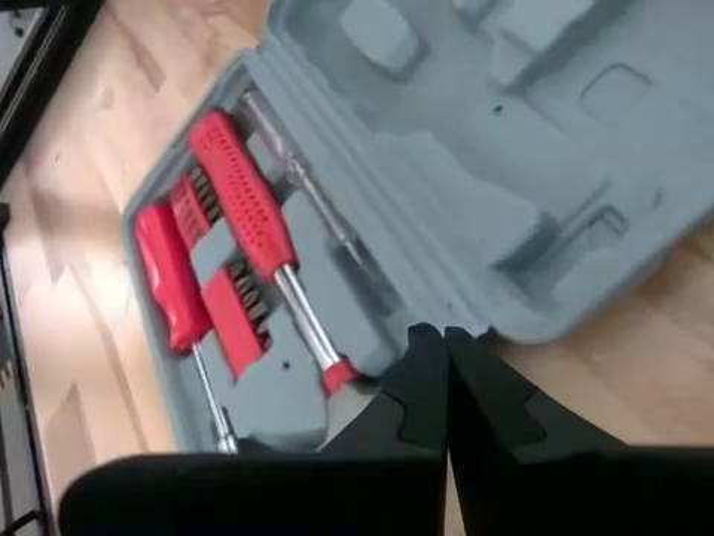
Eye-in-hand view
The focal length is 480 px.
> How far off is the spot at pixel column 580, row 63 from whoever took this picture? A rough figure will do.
15 cm
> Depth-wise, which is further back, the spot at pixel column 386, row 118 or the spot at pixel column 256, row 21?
The spot at pixel column 256, row 21
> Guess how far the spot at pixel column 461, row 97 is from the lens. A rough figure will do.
18 cm
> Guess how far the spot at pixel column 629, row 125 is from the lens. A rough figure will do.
13 cm
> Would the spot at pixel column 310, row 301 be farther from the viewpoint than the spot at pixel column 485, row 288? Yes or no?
Yes
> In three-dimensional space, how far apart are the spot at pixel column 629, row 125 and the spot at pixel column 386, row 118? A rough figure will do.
9 cm
